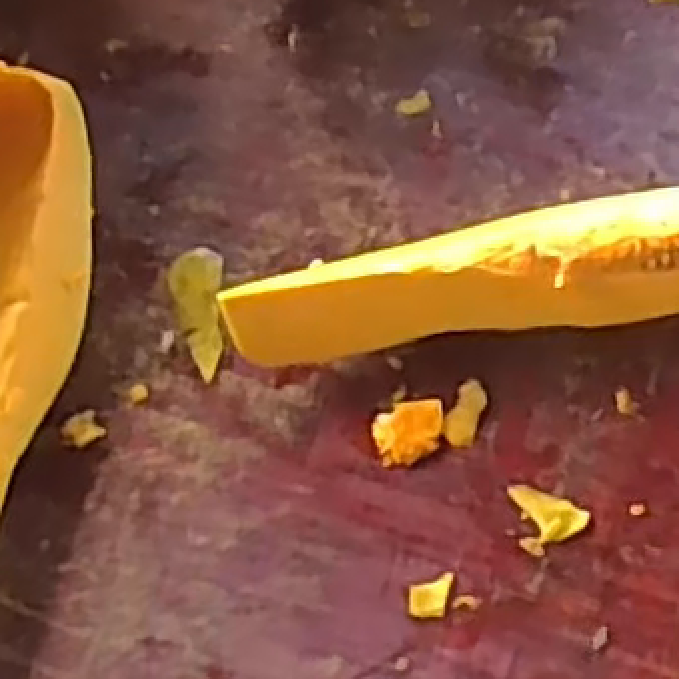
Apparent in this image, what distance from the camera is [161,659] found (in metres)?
0.563

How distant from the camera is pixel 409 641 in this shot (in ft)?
1.841

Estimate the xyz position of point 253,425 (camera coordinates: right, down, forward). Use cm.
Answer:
(-4.0, 4.0, 60.8)

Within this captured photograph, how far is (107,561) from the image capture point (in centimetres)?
58.4

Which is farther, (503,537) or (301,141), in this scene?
(301,141)

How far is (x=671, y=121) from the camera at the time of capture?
2.163 feet

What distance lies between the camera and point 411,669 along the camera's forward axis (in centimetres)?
55.6

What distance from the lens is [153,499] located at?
1.948 ft

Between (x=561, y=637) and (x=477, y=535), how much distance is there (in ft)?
0.186

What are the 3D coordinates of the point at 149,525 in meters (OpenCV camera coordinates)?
(-0.085, 0.083, 0.589)

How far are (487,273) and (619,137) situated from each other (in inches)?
5.26

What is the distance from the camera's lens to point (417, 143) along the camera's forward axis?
663mm

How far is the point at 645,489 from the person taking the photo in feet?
1.905

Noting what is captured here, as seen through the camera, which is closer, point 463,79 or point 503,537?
point 503,537

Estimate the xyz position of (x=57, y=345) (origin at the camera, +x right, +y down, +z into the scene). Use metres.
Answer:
(-0.132, 0.002, 0.610)

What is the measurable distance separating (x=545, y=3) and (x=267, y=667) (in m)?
0.382

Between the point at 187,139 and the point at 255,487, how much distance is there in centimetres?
19.4

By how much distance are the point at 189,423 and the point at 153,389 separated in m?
0.025

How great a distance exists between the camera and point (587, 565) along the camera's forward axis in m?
0.569

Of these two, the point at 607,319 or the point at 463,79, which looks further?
the point at 463,79

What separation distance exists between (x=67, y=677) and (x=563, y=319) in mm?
265
